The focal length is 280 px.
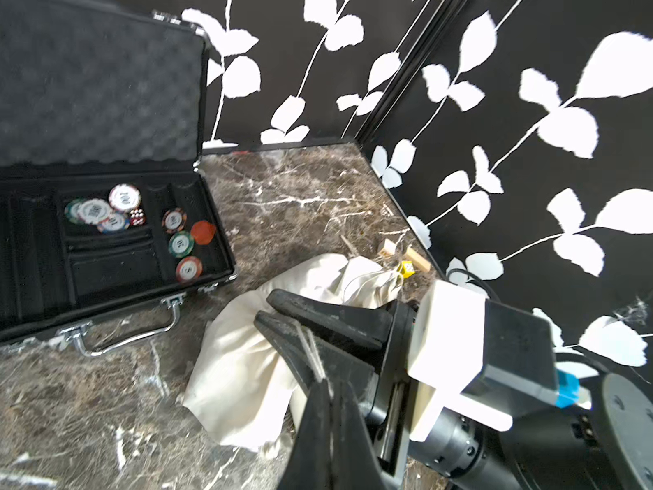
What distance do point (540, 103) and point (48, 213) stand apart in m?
0.86

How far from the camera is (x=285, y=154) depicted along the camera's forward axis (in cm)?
67.4

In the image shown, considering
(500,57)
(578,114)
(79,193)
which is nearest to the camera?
(79,193)

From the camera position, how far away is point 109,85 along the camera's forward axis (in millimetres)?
352

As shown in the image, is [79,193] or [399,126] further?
[399,126]

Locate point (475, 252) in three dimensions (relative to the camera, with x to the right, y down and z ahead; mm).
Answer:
(395, 18, 720)

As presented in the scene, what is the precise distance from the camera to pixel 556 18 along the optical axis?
1.613ft

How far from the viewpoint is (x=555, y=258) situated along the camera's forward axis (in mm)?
592

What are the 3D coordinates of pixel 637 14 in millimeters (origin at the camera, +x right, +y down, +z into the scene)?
(499, -345, 422)

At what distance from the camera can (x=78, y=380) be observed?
33.5cm

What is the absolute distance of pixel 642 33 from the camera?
42.3cm

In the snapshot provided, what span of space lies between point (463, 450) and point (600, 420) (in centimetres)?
7.4

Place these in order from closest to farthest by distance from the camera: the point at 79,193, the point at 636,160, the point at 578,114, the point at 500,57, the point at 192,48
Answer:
1. the point at 192,48
2. the point at 79,193
3. the point at 636,160
4. the point at 578,114
5. the point at 500,57

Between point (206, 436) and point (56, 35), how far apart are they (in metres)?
0.46

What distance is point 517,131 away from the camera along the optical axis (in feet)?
1.92

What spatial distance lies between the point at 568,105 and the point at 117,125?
771mm

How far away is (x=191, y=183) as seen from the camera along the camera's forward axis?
502 millimetres

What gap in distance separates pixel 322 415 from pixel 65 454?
0.39 meters

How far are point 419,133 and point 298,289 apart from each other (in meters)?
0.56

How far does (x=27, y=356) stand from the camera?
12.79 inches

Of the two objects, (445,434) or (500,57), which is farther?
(500,57)

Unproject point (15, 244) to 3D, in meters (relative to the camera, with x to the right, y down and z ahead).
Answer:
(-0.384, -0.001, 0.350)

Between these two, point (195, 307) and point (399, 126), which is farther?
point (399, 126)
